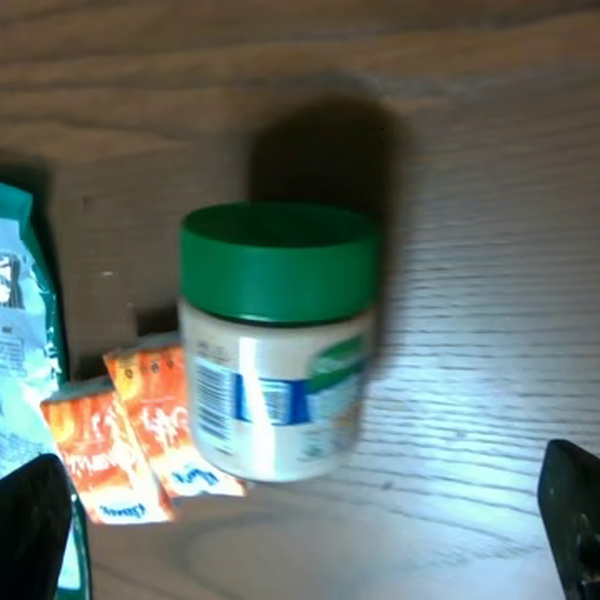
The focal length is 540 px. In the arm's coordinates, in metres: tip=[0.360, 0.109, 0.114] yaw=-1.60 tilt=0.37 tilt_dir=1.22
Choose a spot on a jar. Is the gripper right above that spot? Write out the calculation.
Jar: pixel (280, 259)
Going straight down, the gripper lands at: (407, 293)
Offset right in the picture ≈ -0.028 m
Offset up in the picture ≈ 0.025 m
Picture right, in the arm's axes = (cos(yaw), sin(yaw)) = (cos(-1.60), sin(-1.60)) = (-0.029, -1.000)
Picture up, in the arm's axes = (-sin(yaw), cos(yaw)) = (1.000, -0.029)
Move = offset right · picture right + offset up · picture up = -0.028 · (-0.029, -1.000) + 0.025 · (1.000, -0.029) = (0.026, 0.027) m
New position = tip + move = (0.360, 0.109) + (0.026, 0.027) = (0.386, 0.136) m
Distance to move = √(0.026² + 0.027²) = 0.037 m
Lined up (within 0.02 m)? 0.037 ≥ 0.02, so no
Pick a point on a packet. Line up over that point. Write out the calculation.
Packet: pixel (147, 369)
Going straight down, the gripper lands at: (407, 293)
Offset right in the picture ≈ -0.101 m
Offset up in the picture ≈ -0.037 m
Picture right, in the arm's axes = (cos(yaw), sin(yaw)) = (cos(-1.60), sin(-1.60)) = (-0.029, -1.000)
Picture up, in the arm's axes = (-sin(yaw), cos(yaw)) = (1.000, -0.029)
Move = offset right · picture right + offset up · picture up = -0.101 · (-0.029, -1.000) + (-0.037) · (1.000, -0.029) = (-0.034, 0.102) m
New position = tip + move = (0.360, 0.109) + (-0.034, 0.102) = (0.326, 0.211) m
Distance to move = √((-0.034)² + 0.102²) = 0.108 m
Lined up before the move (within 0.02 m)? 0.108 ≥ 0.02, so no
